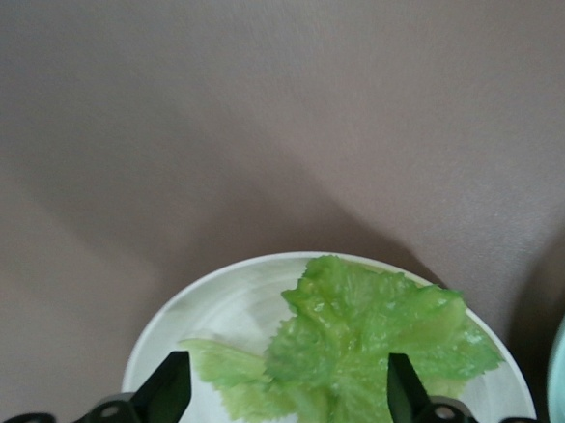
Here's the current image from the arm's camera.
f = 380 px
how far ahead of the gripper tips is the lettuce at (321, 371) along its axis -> ~2.7 cm
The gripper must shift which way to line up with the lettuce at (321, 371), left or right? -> right
